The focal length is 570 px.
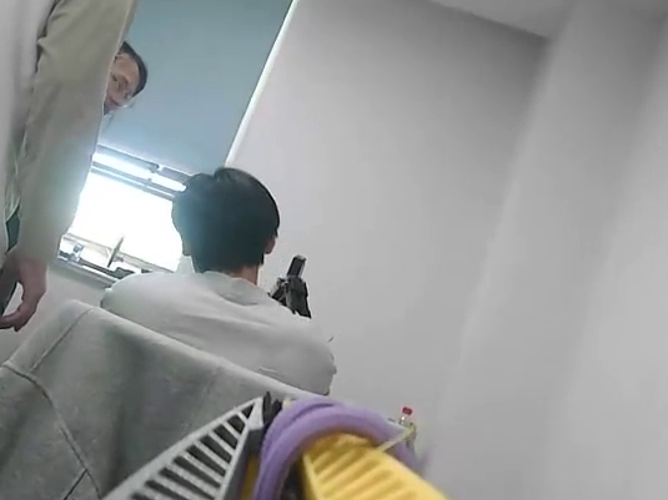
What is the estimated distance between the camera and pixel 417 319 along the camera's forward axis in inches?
79.50

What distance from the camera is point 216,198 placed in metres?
0.844

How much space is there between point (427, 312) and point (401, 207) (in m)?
0.398

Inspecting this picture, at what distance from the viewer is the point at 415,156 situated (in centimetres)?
217.3

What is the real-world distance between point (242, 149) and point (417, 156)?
26.41 inches

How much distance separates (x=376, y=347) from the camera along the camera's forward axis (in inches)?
78.46

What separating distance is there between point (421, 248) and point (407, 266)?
0.084 m

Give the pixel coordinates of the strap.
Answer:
(321, 424)

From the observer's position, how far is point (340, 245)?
2.084 metres

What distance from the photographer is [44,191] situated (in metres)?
0.781

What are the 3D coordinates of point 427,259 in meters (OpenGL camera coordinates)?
(0.339, -0.036, -2.074)

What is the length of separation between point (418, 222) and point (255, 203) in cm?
131.7

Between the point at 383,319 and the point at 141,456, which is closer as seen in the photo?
the point at 141,456

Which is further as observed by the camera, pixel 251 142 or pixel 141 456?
pixel 251 142

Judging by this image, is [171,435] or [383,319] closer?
[171,435]

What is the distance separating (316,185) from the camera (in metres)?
2.139

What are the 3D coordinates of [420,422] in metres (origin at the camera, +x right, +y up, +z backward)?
(0.283, -0.568, -1.910)

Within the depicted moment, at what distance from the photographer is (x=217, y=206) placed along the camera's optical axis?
841mm
